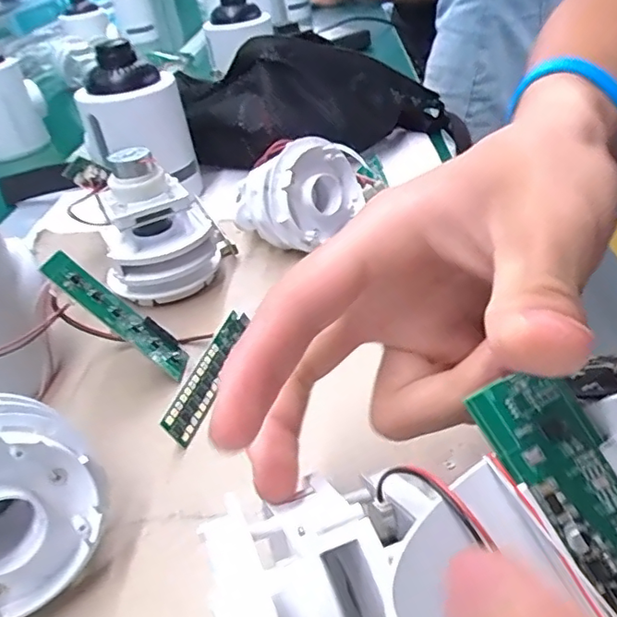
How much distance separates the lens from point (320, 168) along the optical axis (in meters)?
0.353

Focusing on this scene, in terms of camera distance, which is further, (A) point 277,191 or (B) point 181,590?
(A) point 277,191

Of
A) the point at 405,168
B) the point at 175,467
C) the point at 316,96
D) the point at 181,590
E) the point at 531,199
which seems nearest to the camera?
the point at 531,199

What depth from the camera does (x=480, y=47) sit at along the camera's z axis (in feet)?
2.597

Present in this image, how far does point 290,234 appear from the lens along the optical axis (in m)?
0.342

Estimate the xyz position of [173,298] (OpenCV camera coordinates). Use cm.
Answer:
(-8.1, -0.6, 33.3)

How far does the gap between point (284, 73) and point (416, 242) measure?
13.84 inches

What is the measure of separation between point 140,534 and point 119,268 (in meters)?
0.156

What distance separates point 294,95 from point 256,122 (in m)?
0.046

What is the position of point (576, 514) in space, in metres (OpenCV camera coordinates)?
(0.060, 0.046, 0.124)

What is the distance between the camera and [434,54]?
0.905 metres

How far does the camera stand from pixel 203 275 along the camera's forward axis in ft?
1.094

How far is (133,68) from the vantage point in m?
0.397

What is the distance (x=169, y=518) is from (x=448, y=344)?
12.6cm

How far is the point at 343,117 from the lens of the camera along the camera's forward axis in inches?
18.78

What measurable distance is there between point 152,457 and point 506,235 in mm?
175

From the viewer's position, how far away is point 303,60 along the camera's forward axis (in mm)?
467

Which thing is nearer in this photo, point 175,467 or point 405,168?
point 175,467

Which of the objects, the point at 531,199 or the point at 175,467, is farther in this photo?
the point at 175,467

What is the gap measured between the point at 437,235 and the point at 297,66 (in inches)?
14.41

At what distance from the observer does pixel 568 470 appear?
0.124 m

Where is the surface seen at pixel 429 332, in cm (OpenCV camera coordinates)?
(3.7, 0.8, 17.2)

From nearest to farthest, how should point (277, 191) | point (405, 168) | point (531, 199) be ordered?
point (531, 199) → point (277, 191) → point (405, 168)
